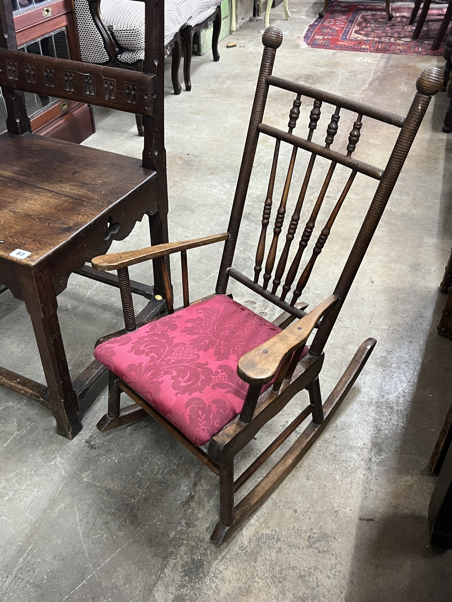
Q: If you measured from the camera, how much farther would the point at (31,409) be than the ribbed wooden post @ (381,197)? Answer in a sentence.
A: That's about 1.3 ft.
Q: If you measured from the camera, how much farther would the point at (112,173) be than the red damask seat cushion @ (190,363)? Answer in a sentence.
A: That's about 0.8 ft.
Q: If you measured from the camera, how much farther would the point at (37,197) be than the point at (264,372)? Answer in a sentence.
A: That's about 1.3 ft.
